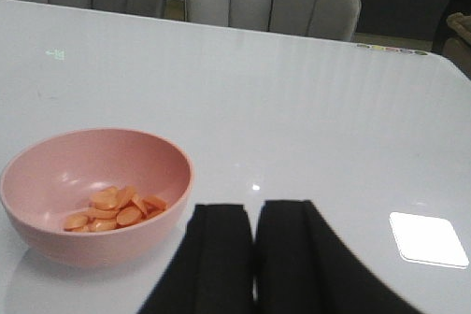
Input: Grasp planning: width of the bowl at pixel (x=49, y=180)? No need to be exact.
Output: 5 inches.
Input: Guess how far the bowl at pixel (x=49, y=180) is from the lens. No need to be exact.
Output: 15 inches.
